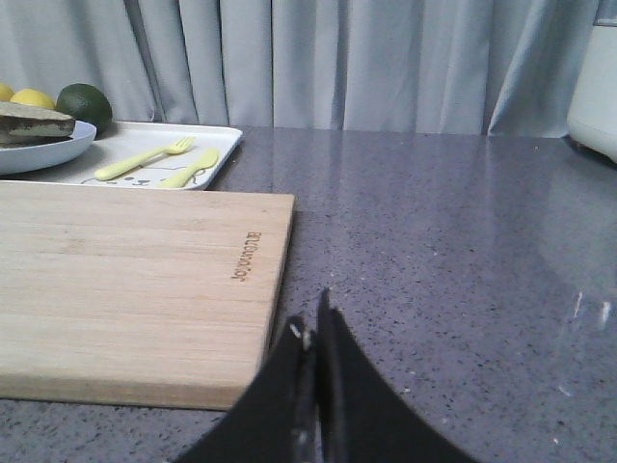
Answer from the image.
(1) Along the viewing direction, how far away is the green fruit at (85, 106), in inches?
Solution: 24.2in
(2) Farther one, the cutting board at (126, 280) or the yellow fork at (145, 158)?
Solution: the yellow fork
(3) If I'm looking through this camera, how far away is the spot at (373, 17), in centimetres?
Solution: 66.0cm
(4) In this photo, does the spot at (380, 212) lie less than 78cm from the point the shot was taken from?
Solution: yes
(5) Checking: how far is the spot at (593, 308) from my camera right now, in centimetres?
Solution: 30.4cm
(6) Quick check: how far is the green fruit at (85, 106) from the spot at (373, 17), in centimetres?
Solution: 40.3cm
